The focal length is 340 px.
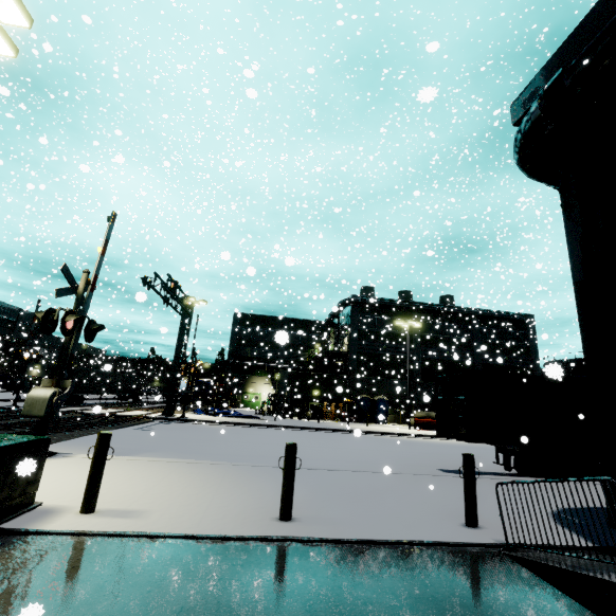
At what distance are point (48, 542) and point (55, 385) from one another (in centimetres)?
616

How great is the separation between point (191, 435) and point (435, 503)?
1372cm

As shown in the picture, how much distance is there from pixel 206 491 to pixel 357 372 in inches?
1358

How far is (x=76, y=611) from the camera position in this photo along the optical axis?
3132 mm

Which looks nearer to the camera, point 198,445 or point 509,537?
point 509,537

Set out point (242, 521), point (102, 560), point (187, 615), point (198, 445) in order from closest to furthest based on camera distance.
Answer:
point (187, 615)
point (102, 560)
point (242, 521)
point (198, 445)

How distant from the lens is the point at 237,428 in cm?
2320

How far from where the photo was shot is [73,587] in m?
3.48

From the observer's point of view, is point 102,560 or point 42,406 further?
point 42,406

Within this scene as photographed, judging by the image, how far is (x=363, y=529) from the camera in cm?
539

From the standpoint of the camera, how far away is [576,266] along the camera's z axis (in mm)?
7642

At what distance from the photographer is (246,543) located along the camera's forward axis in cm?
477

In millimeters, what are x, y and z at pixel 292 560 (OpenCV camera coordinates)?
(-192, 3209, 4368)

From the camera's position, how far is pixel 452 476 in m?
10.2

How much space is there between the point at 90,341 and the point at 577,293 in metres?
13.1

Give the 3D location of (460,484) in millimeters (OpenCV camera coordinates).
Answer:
(4184, 4816, 9273)

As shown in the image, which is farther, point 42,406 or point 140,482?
point 42,406

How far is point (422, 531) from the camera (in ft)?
18.0

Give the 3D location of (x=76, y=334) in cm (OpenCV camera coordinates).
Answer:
(-681, 80, 1012)

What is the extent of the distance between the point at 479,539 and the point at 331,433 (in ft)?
64.8

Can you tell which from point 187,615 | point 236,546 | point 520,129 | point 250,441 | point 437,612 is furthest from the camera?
point 250,441

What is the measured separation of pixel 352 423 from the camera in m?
35.2

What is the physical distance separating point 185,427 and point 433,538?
19207mm
